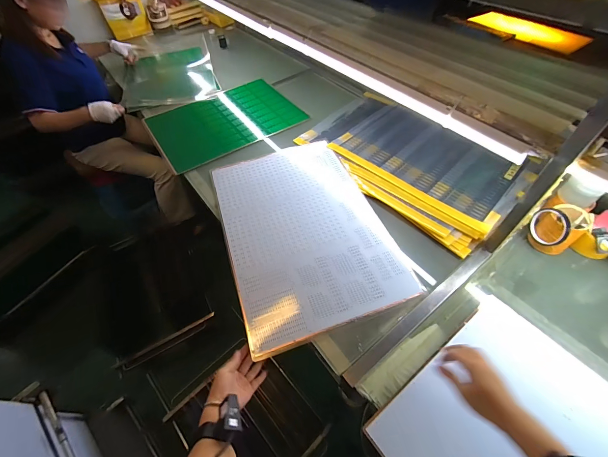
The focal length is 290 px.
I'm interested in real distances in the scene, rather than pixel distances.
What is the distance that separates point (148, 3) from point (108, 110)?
946 millimetres

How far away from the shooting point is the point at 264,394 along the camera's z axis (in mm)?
977

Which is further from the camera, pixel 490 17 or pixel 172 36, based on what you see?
pixel 172 36

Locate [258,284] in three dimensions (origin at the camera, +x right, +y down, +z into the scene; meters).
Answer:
(-0.112, 0.138, 0.708)

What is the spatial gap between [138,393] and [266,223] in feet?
2.72

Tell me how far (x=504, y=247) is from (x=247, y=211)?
696 millimetres

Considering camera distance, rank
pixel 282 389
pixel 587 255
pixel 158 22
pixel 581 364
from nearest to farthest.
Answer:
pixel 581 364 → pixel 587 255 → pixel 282 389 → pixel 158 22

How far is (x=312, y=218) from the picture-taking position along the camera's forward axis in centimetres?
82.6

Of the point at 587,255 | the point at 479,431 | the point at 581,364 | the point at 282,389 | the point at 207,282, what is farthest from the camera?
the point at 207,282

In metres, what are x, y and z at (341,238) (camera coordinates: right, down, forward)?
(0.101, 0.028, 0.783)

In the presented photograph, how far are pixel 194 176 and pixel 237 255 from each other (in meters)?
0.35

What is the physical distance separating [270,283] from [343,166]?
46.4cm

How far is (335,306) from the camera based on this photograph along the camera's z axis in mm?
669

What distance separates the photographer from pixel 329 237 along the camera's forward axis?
0.79 m

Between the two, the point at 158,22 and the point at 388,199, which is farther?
the point at 158,22

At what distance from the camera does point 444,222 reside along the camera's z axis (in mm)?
778

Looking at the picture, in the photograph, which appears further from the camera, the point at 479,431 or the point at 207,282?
the point at 207,282

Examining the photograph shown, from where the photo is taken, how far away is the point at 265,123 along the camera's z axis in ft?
3.68

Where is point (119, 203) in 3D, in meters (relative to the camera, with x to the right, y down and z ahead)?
(-1.005, -0.136, 1.568)

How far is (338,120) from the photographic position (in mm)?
1077

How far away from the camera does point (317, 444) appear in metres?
0.95

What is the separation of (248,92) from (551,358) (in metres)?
1.33

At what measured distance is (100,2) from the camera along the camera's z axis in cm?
155.5
